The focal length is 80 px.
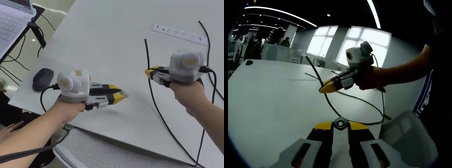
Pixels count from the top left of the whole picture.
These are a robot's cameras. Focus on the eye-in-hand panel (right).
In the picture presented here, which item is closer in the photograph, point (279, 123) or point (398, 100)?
point (279, 123)

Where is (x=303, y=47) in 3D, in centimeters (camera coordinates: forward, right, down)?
(449.8, -246.8, -250.2)

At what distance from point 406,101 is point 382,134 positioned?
89.52 inches

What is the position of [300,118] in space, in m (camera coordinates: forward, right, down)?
(0.217, -0.129, 0.112)

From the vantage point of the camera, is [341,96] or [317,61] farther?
[317,61]

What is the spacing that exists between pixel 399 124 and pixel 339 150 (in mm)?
288

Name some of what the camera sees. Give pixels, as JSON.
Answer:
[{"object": "gland", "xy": [340, 124]}]

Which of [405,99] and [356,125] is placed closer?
[356,125]

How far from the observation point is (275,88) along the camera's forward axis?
11.35 inches

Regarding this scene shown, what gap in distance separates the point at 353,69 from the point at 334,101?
0.778 feet

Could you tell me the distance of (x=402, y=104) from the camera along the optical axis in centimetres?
174.5

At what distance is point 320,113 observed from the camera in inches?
11.16

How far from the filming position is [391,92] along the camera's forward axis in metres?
1.99

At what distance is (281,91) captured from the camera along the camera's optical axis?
29.7 cm

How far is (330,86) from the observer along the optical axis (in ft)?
0.68

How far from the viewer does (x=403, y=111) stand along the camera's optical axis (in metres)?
0.28

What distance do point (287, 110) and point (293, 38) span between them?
696.8cm

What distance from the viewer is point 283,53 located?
32.05 inches
